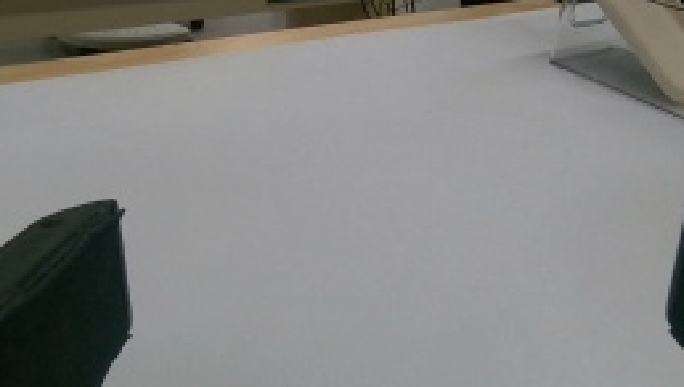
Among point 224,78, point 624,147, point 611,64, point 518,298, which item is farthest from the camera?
point 611,64

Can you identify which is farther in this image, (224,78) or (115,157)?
(224,78)

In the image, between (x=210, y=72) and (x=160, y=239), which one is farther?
(x=210, y=72)

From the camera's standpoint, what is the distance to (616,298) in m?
0.242

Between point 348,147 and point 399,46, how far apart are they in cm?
19.8

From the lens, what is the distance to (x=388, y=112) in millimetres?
388

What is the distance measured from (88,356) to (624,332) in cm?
20.9

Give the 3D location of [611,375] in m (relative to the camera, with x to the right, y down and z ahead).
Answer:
(0.097, 0.065, 0.208)

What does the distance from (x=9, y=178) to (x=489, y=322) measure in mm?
247

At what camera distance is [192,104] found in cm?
38.3

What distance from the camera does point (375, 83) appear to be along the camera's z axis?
43.0cm

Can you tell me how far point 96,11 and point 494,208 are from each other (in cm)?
134.9

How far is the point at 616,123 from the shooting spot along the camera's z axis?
15.50 inches

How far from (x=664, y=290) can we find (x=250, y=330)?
0.578 feet

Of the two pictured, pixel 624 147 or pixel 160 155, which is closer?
pixel 160 155

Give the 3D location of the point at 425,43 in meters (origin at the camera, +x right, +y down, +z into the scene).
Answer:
(0.075, -0.135, 0.516)

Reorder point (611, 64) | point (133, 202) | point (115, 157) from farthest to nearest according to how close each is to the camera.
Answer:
1. point (611, 64)
2. point (115, 157)
3. point (133, 202)

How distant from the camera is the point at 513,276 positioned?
25.1cm

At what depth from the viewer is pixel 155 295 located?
23.0cm

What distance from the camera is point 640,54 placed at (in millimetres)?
429

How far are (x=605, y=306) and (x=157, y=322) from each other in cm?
18.0

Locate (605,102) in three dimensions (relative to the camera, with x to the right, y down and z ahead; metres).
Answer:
(0.194, -0.067, 0.423)

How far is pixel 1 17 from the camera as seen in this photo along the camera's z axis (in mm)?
1280
